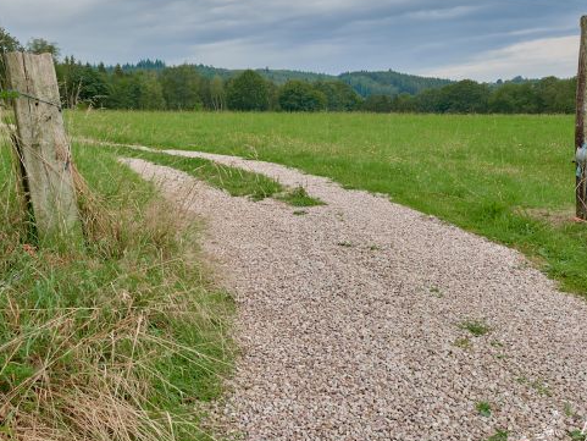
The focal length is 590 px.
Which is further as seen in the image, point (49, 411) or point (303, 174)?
point (303, 174)

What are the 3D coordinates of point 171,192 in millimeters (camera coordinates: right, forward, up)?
(-1534, 7444, 353)

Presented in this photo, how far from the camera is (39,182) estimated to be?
5.18 m

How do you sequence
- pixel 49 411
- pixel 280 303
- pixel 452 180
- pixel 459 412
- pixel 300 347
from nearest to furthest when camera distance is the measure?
pixel 49 411 → pixel 459 412 → pixel 300 347 → pixel 280 303 → pixel 452 180

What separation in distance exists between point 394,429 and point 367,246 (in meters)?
3.95

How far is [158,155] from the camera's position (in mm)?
14272

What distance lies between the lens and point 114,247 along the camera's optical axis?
5428mm

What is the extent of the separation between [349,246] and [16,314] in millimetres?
4522

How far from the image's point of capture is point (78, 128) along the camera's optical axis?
7585 millimetres

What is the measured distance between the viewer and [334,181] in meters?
12.3

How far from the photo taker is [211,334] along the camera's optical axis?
4.63 meters

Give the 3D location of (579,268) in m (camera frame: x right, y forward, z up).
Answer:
(3.22, 6.65, -0.54)

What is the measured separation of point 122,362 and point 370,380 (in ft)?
5.68

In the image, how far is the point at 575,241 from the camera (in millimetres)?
7594

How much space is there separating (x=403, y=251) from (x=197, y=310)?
3315 mm

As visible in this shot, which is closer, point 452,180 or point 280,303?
point 280,303

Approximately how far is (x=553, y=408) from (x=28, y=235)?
441 cm

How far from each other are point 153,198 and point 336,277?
7.22 feet

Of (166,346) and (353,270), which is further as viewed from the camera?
(353,270)

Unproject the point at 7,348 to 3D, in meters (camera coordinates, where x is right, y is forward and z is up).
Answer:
(-1.69, 3.50, -0.76)

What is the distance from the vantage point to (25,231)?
5.14 m

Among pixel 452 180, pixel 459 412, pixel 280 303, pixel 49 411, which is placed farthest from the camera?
pixel 452 180

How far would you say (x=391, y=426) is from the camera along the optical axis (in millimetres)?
3714
